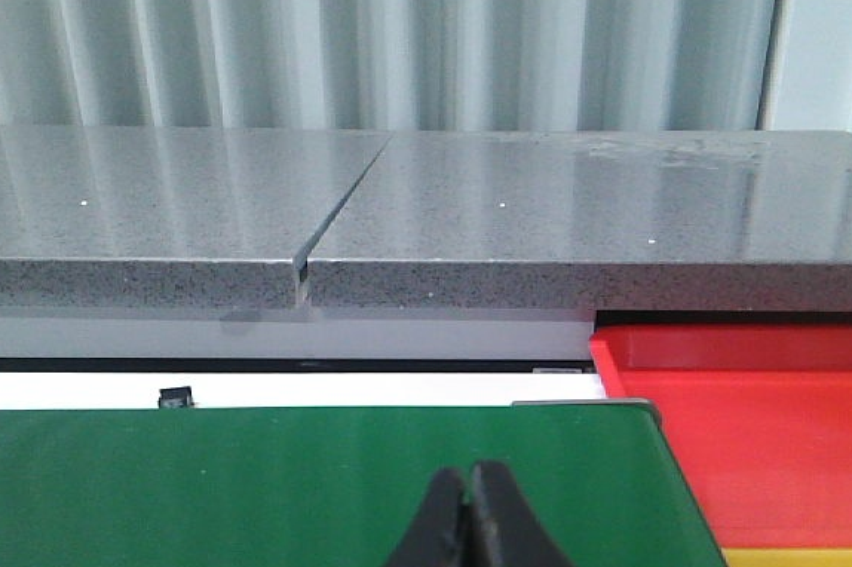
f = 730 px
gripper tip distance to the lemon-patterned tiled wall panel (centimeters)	No lemon-patterned tiled wall panel visible.
